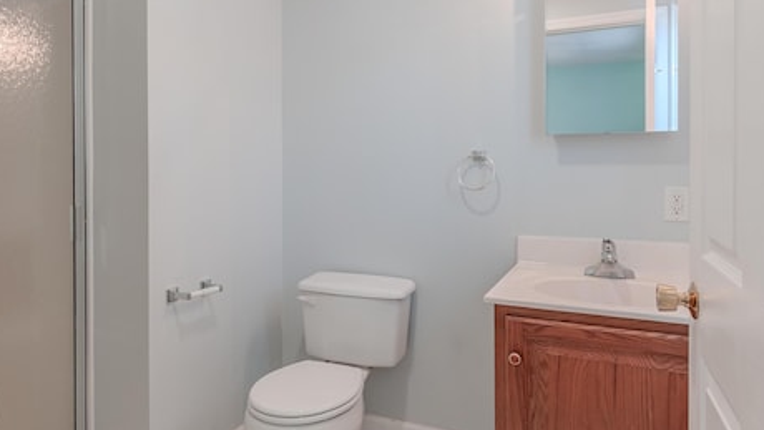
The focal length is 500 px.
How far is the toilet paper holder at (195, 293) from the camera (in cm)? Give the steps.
Endpoints: (165, 298), (221, 285)
Physical size ≈ 21.0 cm
Size in the image = sqrt((221 - 165)^2 + (298 - 285)^2) = 57 px
Depth = focal length * physical size / size in the image = 500 * 21.0 / 57 = 184.2 cm
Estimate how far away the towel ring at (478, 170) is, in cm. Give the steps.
Endpoints: (475, 150), (475, 191)
Physical size ≈ 16.6 cm
Size in the image = 191 - 150 = 41 px
Depth = focal length * physical size / size in the image = 500 * 16.6 / 41 = 202.4 cm
